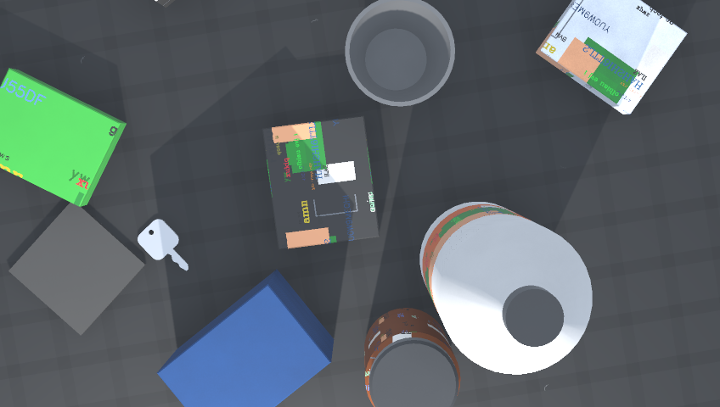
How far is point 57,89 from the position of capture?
3.135 ft

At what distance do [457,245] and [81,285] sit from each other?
0.343 metres

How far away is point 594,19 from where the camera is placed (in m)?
0.931

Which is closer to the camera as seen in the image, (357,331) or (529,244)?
(529,244)

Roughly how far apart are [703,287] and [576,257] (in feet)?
0.909

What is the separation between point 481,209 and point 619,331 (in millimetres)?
181

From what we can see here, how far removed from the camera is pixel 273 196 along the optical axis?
935mm

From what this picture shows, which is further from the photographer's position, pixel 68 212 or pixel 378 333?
pixel 68 212

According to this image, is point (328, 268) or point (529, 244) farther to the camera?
point (328, 268)

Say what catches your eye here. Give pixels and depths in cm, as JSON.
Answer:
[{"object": "cup", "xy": [400, 52], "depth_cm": 95.5}]

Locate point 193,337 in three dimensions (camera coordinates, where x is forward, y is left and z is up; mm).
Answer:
(945, 123, -99)

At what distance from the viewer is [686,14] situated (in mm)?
958

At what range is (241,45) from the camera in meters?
0.959

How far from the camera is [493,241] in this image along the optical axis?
0.720 m

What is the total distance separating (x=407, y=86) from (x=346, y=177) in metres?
0.085

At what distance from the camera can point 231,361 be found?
34.31 inches

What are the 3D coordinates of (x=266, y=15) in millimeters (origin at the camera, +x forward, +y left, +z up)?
(957, 70, 141)

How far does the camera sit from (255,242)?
96.6 centimetres
